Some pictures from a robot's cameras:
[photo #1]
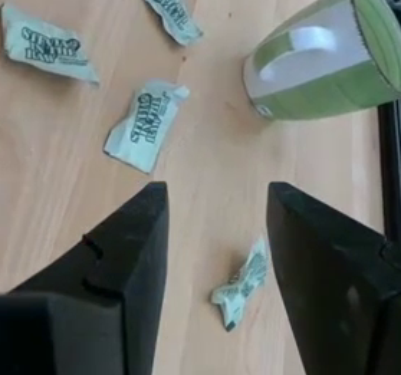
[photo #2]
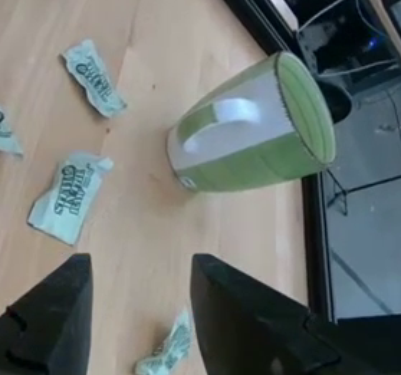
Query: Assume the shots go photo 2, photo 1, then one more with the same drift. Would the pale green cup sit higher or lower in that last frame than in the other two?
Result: higher
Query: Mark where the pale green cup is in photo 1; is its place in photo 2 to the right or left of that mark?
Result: left
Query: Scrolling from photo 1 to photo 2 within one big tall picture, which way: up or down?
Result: up
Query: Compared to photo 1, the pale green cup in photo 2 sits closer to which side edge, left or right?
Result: left
